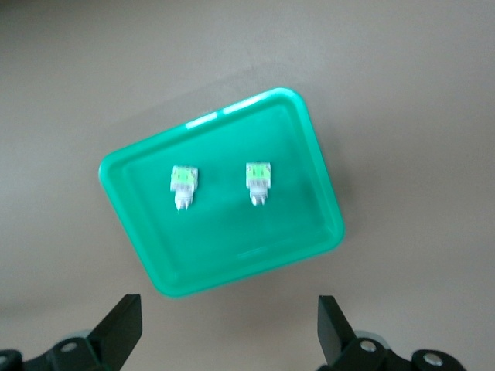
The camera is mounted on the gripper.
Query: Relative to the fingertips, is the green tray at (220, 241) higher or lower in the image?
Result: Higher.
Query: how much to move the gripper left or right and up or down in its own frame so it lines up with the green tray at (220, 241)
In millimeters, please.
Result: Left 40 mm and down 58 mm.
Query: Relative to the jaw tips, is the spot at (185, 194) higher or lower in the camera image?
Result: Higher.
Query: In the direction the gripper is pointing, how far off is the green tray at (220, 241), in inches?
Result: 13.5 in.
